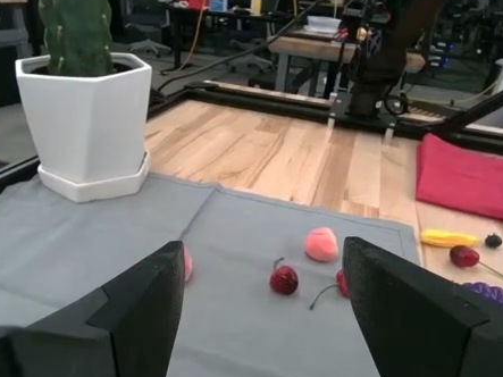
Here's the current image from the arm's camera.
Using the red toy fruit at (284, 277) as the origin, is the white pot at (84, 111) up or down along the image's vertical axis?
=> Up.
In the camera view, which way is the white pot at (84, 111) from the red toy fruit at (284, 277): left or right?
=> Left.
Does a forward translation of 40 cm leave the gripper's fingertips short of the point level with the white pot at (84, 111)? Write 1 for yes and 0 for no.
=> 0
